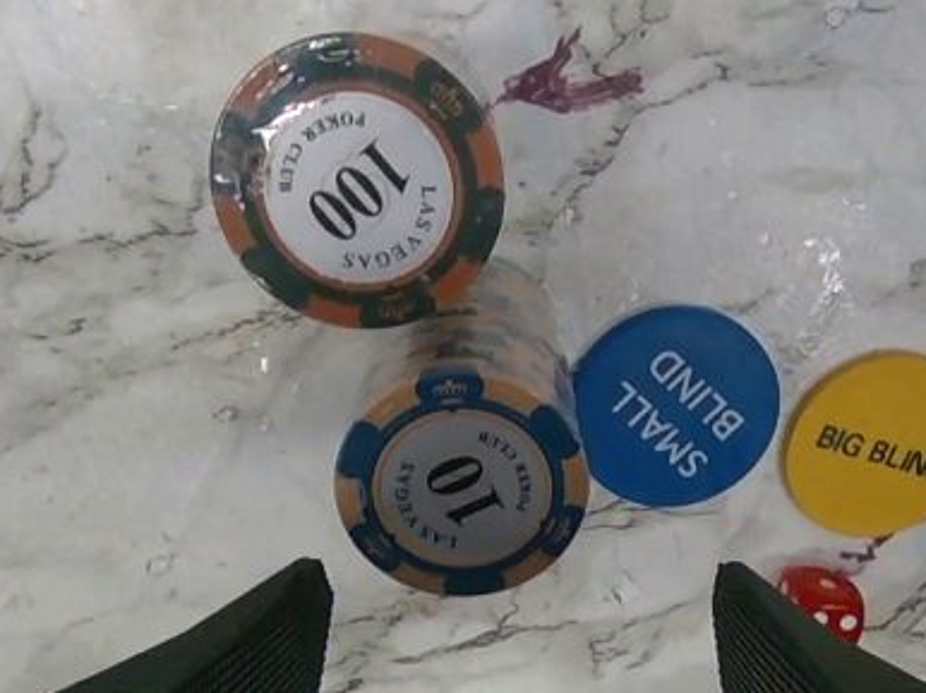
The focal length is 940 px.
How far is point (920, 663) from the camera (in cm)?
25.9
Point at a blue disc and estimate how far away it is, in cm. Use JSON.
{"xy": [680, 384], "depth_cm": 21.3}
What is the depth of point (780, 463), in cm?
22.8
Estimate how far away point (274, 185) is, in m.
0.127
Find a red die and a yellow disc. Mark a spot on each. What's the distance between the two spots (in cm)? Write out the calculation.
Red die: pixel (824, 593), depth ≈ 23.1 cm
Yellow disc: pixel (881, 444), depth ≈ 22.4 cm
Gap across the image ≈ 3.8 cm
Depth gap = 23.1 - 22.4 = 0.7 cm
Straight-line distance = √(gap across the image² + depth gap²) = √(3.8² + 0.7²) = 3.9 cm
